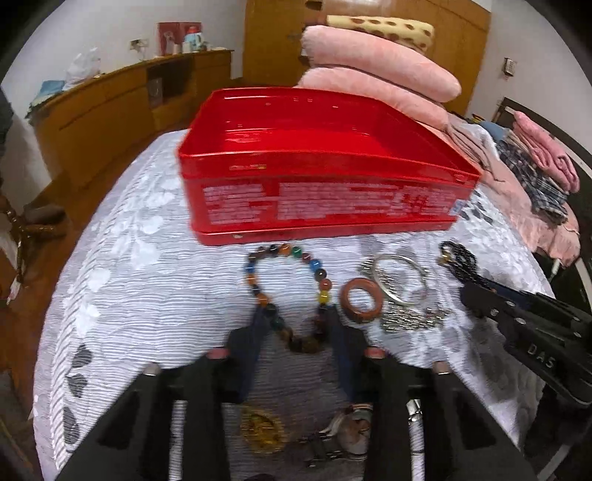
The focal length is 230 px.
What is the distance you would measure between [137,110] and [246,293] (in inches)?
67.59

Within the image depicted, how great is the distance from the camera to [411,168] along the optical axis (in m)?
0.130

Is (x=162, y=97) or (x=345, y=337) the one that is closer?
(x=345, y=337)

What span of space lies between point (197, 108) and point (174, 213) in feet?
7.067

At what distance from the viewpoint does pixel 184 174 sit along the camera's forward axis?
4.28 inches

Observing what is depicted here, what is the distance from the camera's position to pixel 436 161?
0.209 metres

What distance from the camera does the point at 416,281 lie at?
0.151 m

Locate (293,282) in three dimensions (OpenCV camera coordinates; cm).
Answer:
(-0.1, 1.9, 14.1)

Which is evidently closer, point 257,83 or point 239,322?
point 239,322

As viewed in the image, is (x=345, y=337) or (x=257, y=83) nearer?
(x=345, y=337)

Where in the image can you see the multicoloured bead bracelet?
(285, 292)

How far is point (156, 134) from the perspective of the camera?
1326 millimetres

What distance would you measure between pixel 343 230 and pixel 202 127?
14.8 cm

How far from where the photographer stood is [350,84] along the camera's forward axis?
665mm

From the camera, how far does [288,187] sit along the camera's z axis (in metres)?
0.127

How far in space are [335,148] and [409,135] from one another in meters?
0.103

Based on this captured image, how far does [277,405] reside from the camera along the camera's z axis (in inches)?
3.65

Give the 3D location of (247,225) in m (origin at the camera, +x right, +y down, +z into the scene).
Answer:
(-0.031, -0.017, 0.144)
